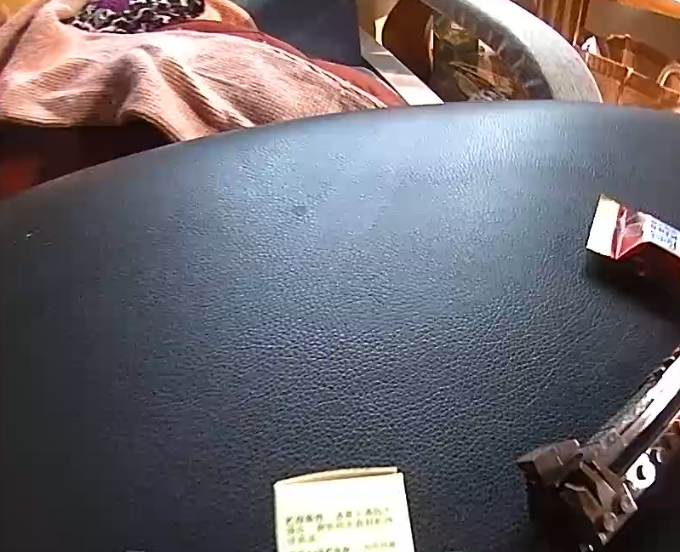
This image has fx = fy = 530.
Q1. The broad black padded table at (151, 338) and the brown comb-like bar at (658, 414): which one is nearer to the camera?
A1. the brown comb-like bar

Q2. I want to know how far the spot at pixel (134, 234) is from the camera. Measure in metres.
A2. 0.212 meters

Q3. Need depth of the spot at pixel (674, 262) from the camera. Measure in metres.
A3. 0.186 meters

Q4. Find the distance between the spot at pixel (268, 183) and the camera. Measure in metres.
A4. 0.231 meters

